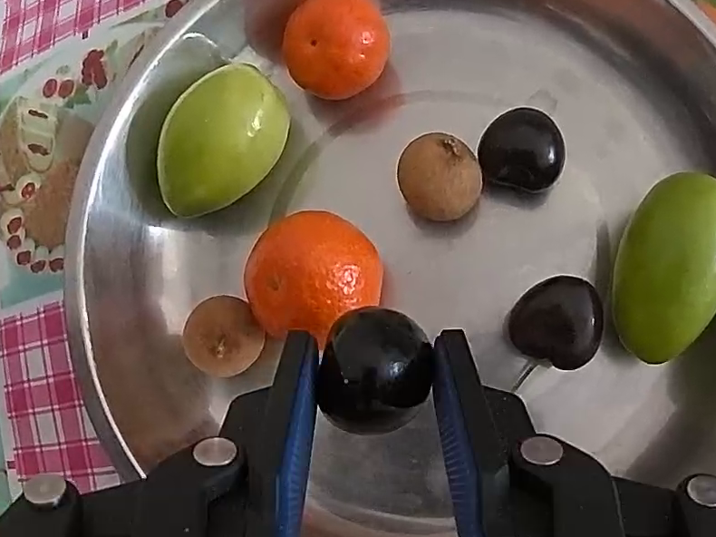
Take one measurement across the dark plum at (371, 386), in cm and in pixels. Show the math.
Actual size: about 2.7 cm
Edges: (356, 433), (396, 311)
Size in pixels = sqrt((396 - 356)^2 + (433 - 311)^2) = 128 px
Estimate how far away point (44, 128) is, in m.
0.218
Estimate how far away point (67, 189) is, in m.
0.208
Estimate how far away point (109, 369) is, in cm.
15.3
